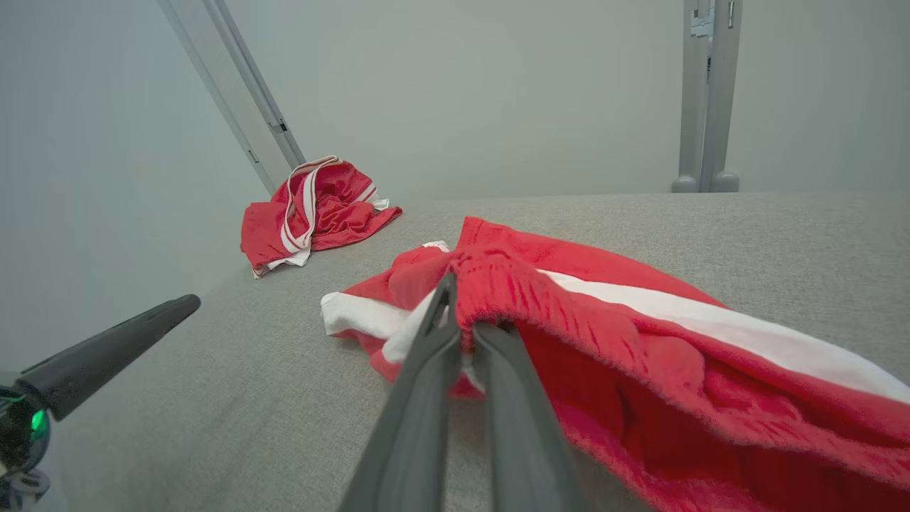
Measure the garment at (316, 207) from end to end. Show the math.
Physical size ≈ 19.3 cm
Endpoints: (241, 240), (373, 184)
Apparent size = sqrt((373 - 241)^2 + (240 - 184)^2) = 143 px
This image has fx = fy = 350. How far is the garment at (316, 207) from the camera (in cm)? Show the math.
Depth = focal length * physical size / apparent size = 350 * 19.3 / 143 = 47.2 cm
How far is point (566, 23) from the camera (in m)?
0.552
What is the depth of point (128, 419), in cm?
29.9
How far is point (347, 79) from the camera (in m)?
0.788
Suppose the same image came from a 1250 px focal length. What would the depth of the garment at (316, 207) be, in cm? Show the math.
Depth = focal length * physical size / apparent size = 1250 * 19.3 / 143 = 168.7 cm
